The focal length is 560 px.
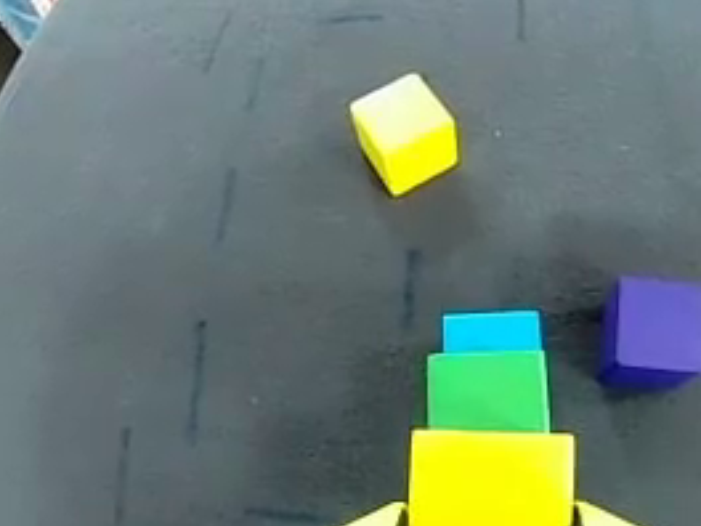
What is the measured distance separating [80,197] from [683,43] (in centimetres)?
31.9

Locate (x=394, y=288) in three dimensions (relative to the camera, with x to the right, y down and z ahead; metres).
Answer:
(0.017, 0.010, 0.212)

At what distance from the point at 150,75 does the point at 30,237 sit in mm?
109

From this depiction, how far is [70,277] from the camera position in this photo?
25.1 centimetres

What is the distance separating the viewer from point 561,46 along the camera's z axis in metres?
0.244

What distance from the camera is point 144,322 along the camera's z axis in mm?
231

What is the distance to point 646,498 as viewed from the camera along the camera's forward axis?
0.161 m

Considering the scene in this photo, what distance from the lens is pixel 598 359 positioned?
0.603ft

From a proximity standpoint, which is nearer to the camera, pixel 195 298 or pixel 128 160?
pixel 195 298

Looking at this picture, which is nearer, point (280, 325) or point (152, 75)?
point (280, 325)

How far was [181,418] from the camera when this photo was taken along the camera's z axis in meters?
0.211

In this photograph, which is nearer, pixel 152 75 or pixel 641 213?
pixel 641 213

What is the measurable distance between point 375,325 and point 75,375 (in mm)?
141

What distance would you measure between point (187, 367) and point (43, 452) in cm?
8.8

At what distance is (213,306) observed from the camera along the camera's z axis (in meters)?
0.226

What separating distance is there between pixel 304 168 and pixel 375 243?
0.050 metres

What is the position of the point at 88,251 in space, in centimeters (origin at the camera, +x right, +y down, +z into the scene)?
(-13.0, -0.7, 25.4)

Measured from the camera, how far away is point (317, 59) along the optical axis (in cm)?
26.9

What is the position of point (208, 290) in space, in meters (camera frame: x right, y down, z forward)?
(-0.060, 0.011, 0.230)

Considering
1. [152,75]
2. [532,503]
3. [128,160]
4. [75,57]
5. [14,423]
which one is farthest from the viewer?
[75,57]

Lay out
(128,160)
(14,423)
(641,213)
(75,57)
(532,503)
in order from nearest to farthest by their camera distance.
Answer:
(532,503) < (641,213) < (14,423) < (128,160) < (75,57)

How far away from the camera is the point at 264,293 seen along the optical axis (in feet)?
0.733

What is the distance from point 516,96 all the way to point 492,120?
0.018 m
